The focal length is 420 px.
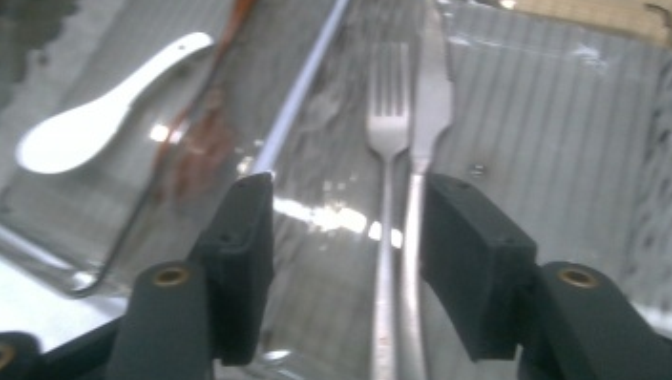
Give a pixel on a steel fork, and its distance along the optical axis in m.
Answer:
[388, 128], 0.235 m

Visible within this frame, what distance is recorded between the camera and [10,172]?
0.849 ft

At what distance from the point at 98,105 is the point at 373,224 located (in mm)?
184

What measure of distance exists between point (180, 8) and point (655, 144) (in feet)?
0.964

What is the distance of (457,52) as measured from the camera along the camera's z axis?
24.6 centimetres

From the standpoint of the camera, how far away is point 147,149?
0.823 ft

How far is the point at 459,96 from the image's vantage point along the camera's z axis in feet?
0.781

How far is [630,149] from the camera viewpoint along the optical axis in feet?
0.715

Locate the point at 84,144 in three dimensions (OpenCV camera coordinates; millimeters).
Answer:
(-151, -27, 239)

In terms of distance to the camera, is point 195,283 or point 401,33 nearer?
point 195,283

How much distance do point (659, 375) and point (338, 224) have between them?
17.6cm

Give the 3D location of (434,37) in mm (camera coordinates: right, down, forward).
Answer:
(59, -92, 250)

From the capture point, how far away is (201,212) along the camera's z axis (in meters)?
0.202

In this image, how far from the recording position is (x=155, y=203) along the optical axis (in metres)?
0.164

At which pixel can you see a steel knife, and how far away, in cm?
(430, 111), 23.5 cm

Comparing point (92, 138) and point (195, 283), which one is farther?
point (92, 138)

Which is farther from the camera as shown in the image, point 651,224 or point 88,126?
point 88,126

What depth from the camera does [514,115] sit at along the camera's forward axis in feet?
0.757

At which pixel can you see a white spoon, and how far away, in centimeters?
(98, 121), 24.4 centimeters
